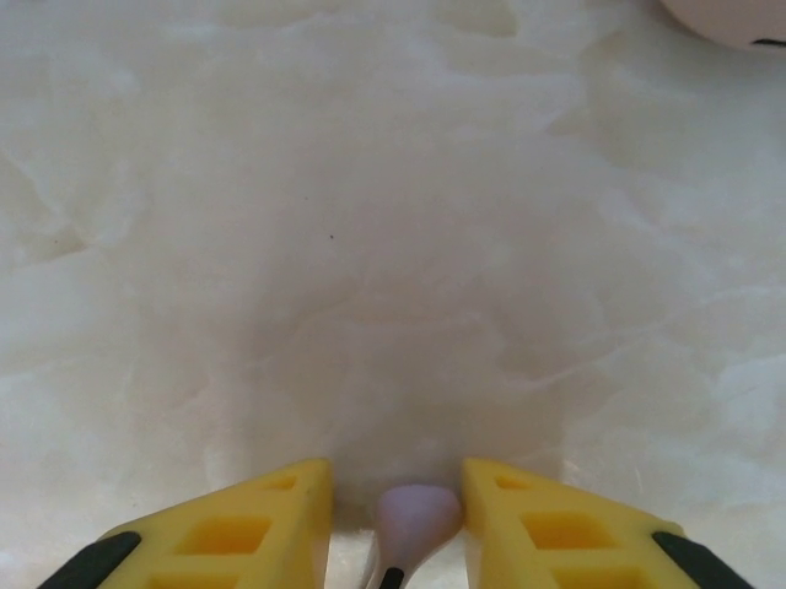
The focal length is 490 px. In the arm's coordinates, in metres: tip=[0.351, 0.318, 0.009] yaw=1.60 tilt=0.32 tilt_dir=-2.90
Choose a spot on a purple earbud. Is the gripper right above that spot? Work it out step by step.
Purple earbud: pixel (418, 513)
Where the gripper would land: (396, 482)
Offset right in the image ≈ 0.005 m
Offset up in the image ≈ -0.003 m
Image right, in the arm's axes = (cos(yaw), sin(yaw)) = (cos(1.60), sin(1.60)) = (-0.029, 1.000)
Image up, in the arm's axes = (-sin(yaw), cos(yaw)) = (-1.000, -0.029)
Move = offset right × image right + offset up × image up = 0.005 × (-0.029, 1.000) + (-0.003) × (-1.000, -0.029) = (0.003, 0.005) m
Goal = tip + move = (0.351, 0.318) + (0.003, 0.005) = (0.354, 0.323) m
Length of the move = √(0.003² + 0.005²) = 0.006 m
Lined up (within 0.02 m)? 0.006 < 0.02, so yes
